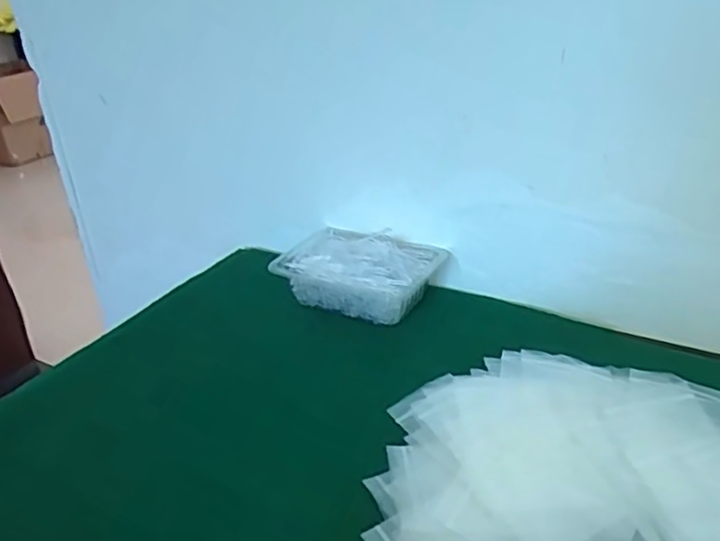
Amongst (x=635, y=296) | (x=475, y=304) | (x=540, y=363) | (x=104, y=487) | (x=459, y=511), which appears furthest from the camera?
(x=475, y=304)

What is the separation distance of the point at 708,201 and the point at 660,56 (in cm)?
15.2

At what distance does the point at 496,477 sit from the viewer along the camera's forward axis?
0.468m

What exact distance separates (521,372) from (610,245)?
0.224 meters

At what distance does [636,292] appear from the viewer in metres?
0.680

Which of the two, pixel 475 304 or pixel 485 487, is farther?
pixel 475 304

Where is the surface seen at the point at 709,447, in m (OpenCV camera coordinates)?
(0.265, 0.134, 0.483)

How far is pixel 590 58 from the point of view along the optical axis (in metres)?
0.659

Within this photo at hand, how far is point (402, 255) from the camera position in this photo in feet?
2.381

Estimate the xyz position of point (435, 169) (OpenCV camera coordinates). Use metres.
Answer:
(0.089, -0.119, 0.754)

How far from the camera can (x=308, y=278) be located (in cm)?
71.7

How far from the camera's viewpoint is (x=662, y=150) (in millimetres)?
654

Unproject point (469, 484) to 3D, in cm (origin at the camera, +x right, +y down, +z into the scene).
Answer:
(8.0, 15.6, 46.4)

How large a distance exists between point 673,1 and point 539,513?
1.640 ft

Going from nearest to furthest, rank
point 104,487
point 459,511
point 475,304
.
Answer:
point 459,511, point 104,487, point 475,304

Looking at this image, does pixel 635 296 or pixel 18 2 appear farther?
pixel 18 2

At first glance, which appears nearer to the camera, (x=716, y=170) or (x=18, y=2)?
(x=716, y=170)

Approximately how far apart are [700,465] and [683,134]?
337 mm

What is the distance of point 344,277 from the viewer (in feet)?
2.284

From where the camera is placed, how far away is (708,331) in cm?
65.1

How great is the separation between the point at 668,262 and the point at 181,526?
584 millimetres

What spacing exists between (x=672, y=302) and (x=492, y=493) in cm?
33.6

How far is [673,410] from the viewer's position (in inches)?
19.96
